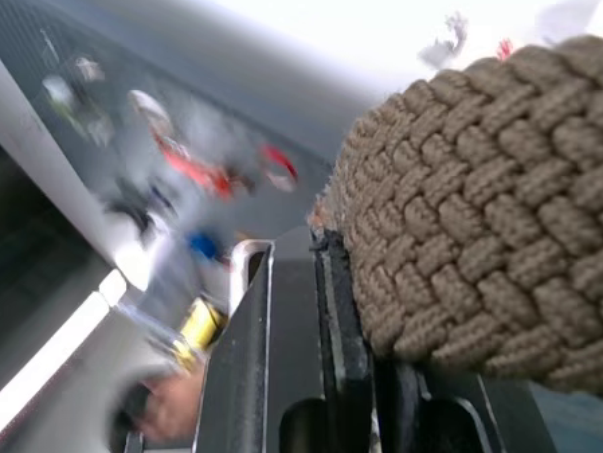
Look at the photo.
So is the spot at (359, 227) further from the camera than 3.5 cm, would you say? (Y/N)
Y.
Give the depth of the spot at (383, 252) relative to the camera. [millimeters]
65
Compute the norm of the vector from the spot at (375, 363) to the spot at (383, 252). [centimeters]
1.4
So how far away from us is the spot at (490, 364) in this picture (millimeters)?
57
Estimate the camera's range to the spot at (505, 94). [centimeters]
6.1
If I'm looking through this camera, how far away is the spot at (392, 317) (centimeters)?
6.1
